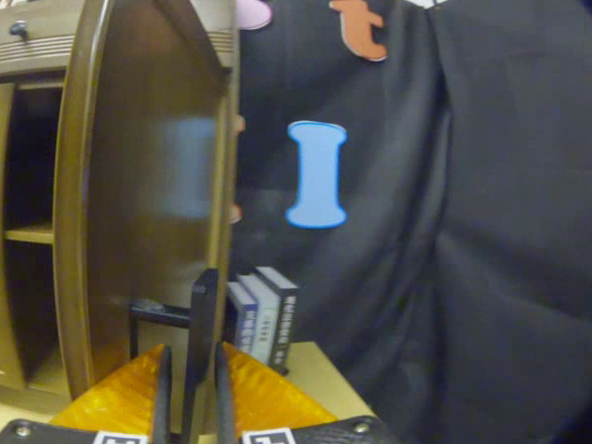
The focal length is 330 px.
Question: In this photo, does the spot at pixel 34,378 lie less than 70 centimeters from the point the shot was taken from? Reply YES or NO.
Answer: YES

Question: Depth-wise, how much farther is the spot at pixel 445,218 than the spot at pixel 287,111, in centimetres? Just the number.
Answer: 12.9

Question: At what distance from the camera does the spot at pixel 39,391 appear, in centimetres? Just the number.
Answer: 30.2

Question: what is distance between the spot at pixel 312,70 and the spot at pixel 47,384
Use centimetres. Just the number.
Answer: 99.7

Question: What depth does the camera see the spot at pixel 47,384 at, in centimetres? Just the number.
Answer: 31.6

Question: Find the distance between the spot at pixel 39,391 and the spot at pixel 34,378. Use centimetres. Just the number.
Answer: 2.7

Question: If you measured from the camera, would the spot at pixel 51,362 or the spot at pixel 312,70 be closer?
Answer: spot at pixel 51,362

